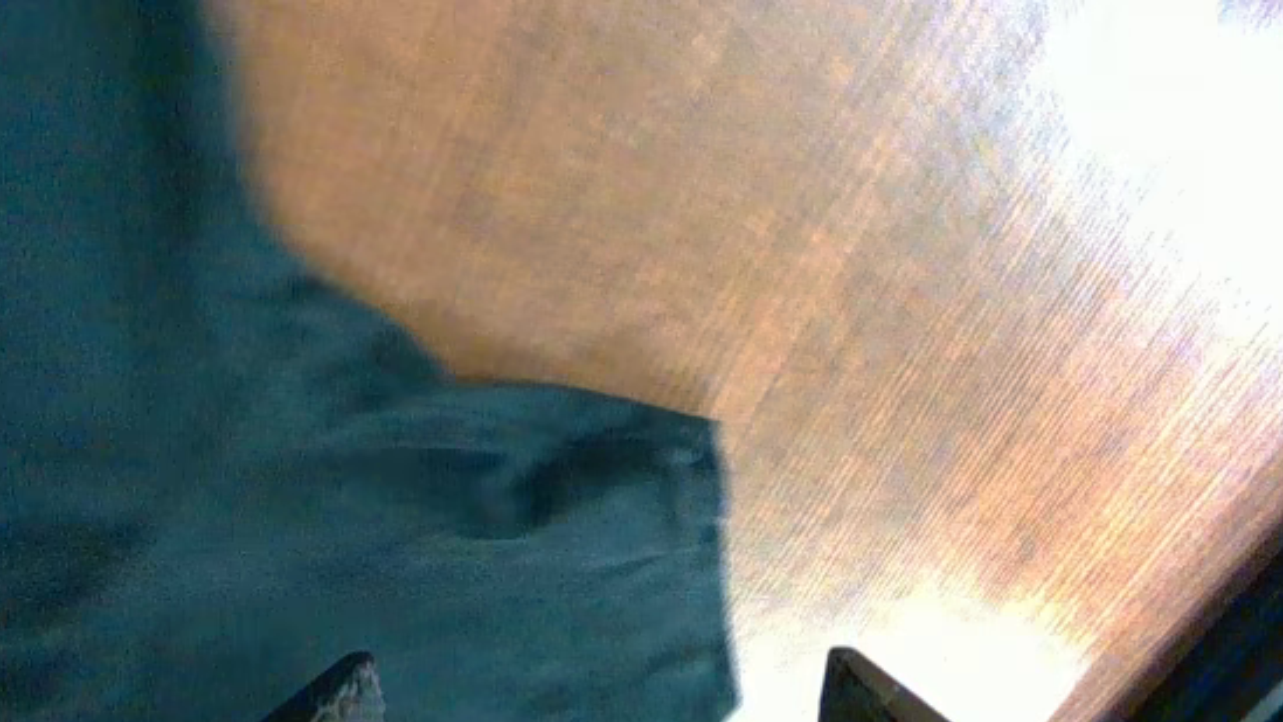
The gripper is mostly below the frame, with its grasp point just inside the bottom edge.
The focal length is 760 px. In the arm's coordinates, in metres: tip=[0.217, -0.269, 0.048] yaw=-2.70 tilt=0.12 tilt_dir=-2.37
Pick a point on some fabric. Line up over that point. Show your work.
Fabric: pixel (202, 498)
Spot straight below the gripper: (569, 470)
Error right in the image ~ -0.069 m
Error up in the image ~ -0.003 m
Image right, in the arm's axes = (cos(yaw), sin(yaw)) = (cos(-2.70), sin(-2.70)) = (-0.904, -0.427)
Image up, in the arm's axes = (-sin(yaw), cos(yaw)) = (0.427, -0.904)
Move = error right * image right + error up * image up = -0.069 * (-0.904, -0.427) + (-0.003) * (0.427, -0.904) = (0.061, 0.032) m
Target = tip + move = (0.217, -0.269) + (0.061, 0.032) = (0.278, -0.237) m
Length of the move = sqrt(0.061**2 + 0.032**2) = 0.069 m
Already lined up (within 0.02 m)? 0.069 >= 0.02, so no
